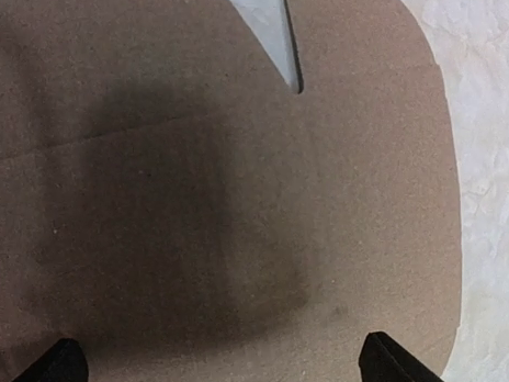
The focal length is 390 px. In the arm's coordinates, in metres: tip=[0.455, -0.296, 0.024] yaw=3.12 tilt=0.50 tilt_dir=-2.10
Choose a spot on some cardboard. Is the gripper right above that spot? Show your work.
Cardboard: pixel (146, 203)
Going straight down, the gripper lands at: (210, 338)
Error right in the image ≈ -0.017 m
Error up in the image ≈ 0.042 m
Image right, in the arm's axes = (cos(yaw), sin(yaw)) = (cos(3.12), sin(3.12)) = (-1.000, 0.022)
Image up, in the arm's axes = (-sin(yaw), cos(yaw)) = (-0.022, -1.000)
Move = error right × image right + error up × image up = -0.017 × (-1.000, 0.022) + 0.042 × (-0.022, -1.000) = (0.016, -0.042) m
Goal = tip + move = (0.455, -0.296) + (0.016, -0.042) = (0.471, -0.338) m
Distance to move = √(0.016² + (-0.042)²) = 0.045 m
Lined up (within 0.02 m)? 0.045 ≥ 0.02, so no
